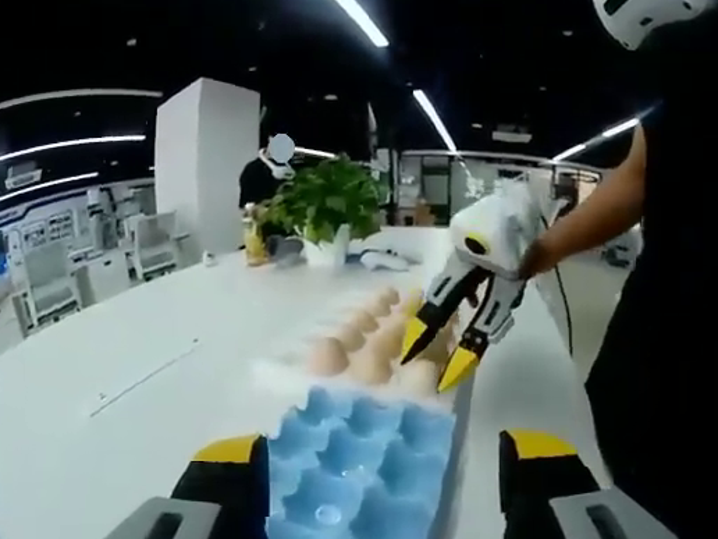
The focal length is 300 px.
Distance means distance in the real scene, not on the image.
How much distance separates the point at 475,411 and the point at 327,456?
0.162 m

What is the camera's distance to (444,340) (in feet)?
1.162

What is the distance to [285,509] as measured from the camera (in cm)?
13.4

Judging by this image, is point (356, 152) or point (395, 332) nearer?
point (395, 332)

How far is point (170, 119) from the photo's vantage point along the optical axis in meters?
2.562

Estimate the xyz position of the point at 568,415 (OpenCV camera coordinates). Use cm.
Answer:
(22.3, 15.1, 22.8)

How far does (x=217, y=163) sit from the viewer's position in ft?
9.100

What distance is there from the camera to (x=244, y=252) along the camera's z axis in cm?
124.1

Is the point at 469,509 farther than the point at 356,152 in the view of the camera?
No

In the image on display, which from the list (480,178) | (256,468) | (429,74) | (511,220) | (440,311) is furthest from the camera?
(480,178)

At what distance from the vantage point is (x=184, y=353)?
1.303 feet

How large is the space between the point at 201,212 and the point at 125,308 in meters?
2.402

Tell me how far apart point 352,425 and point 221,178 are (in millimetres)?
3223

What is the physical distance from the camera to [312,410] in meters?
0.253

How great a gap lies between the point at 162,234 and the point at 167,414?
8.537 ft

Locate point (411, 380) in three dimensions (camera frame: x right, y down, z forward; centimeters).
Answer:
(5.2, 11.2, 28.0)

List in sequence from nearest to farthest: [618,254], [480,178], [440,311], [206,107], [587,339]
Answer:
[440,311] < [587,339] < [206,107] < [618,254] < [480,178]

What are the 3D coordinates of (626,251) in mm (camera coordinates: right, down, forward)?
(4373, -455, 3382)

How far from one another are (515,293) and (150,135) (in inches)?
206.39

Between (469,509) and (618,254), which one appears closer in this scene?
(469,509)

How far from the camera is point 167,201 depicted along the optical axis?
9.305ft

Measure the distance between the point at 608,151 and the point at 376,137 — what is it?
4.562 meters

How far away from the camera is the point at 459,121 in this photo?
14.340 feet
